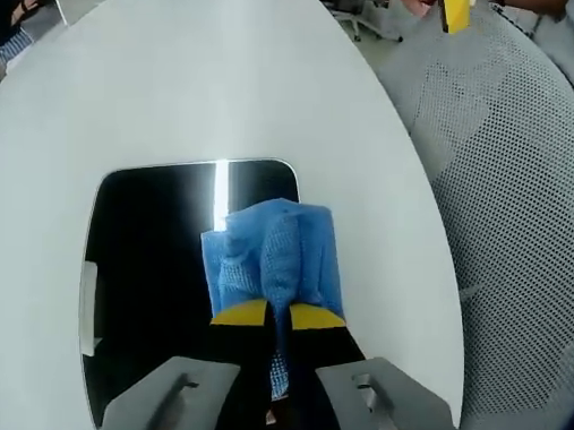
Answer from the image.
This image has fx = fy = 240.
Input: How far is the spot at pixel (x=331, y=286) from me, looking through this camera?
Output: 12.2 centimetres
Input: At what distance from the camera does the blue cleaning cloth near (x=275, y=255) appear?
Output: 11.5 centimetres
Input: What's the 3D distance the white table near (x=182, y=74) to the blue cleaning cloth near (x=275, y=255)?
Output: 23.3 centimetres
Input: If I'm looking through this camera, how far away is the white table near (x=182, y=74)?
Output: 21.8 centimetres
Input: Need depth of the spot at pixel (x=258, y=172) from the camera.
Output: 16.7 centimetres
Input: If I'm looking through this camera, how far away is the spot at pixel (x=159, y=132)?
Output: 18.1 centimetres
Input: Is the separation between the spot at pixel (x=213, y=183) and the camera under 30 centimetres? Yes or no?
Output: Yes
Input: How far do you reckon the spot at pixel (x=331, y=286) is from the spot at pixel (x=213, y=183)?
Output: 10.4 centimetres
